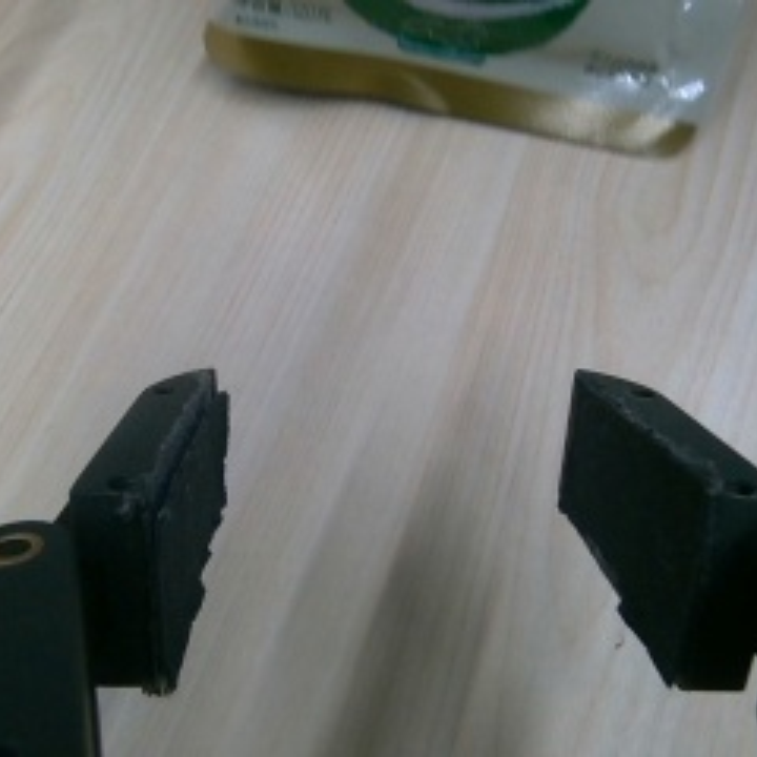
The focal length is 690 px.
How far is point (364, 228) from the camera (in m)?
0.167
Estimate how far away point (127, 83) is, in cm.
19.1
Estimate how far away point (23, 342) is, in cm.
16.0
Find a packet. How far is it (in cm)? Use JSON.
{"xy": [597, 70], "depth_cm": 16.8}
